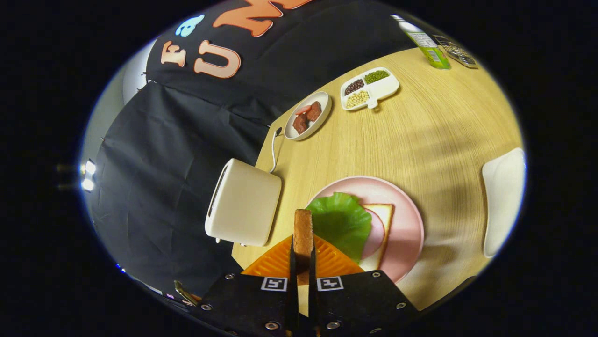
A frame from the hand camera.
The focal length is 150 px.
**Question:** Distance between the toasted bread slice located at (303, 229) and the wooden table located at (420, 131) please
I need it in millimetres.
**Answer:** 230 mm

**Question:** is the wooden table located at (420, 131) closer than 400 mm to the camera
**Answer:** yes

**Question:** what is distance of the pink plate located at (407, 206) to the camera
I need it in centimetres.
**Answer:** 14.7 cm

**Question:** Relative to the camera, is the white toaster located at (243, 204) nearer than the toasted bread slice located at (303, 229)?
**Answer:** no

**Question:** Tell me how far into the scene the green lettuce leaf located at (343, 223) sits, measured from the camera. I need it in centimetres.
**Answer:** 19.9 cm

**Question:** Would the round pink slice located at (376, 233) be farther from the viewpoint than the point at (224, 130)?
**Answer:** no

